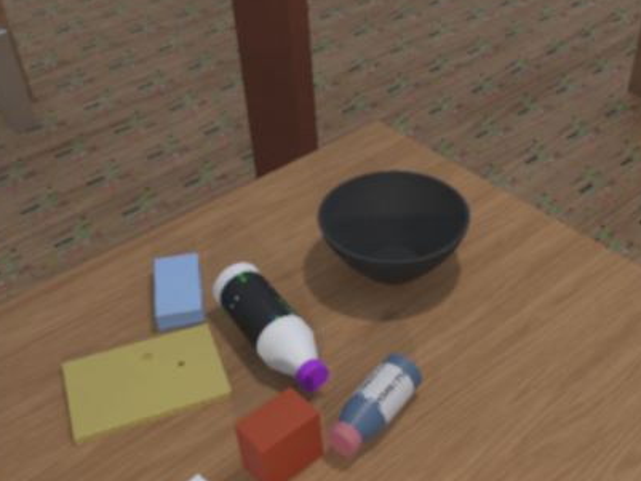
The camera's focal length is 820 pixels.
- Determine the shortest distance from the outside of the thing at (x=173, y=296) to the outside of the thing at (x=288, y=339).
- 14 mm.
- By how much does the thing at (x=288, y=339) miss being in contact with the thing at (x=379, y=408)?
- 35 mm.
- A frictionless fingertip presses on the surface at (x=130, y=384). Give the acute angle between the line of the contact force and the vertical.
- 0 deg.
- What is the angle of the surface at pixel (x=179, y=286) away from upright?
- 90 deg.
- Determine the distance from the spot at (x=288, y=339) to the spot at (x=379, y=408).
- 117 mm.
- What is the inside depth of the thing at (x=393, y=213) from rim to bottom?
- 73 mm.
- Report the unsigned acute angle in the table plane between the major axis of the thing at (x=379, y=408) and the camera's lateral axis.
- 53 deg.
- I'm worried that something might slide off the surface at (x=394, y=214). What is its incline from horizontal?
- 52 deg.
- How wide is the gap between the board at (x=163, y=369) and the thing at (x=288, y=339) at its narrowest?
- 22 mm.
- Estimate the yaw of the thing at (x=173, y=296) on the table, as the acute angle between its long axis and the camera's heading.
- 7 deg.
